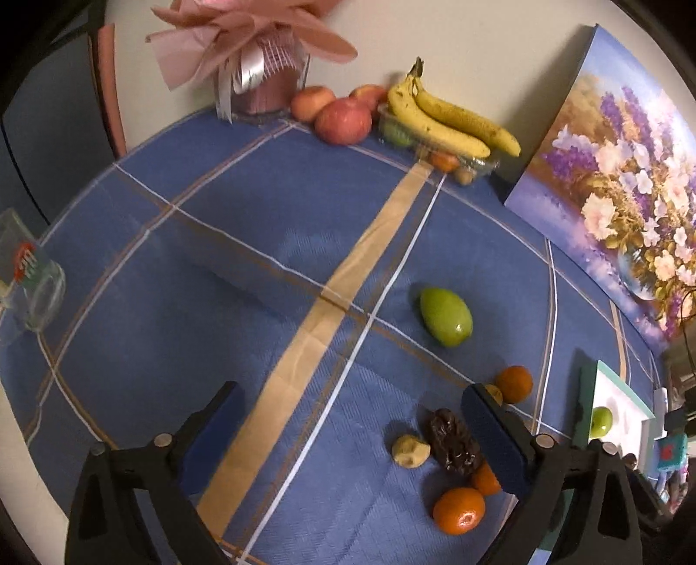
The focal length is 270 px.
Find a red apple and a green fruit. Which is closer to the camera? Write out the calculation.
Red apple: at (344, 122), depth ≈ 28.6 cm
Green fruit: at (446, 312), depth ≈ 19.5 cm
Compare the depths: 19.5 < 28.6
Closer: green fruit
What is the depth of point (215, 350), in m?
0.175
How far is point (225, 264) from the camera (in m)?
0.207
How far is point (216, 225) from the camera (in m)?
0.223
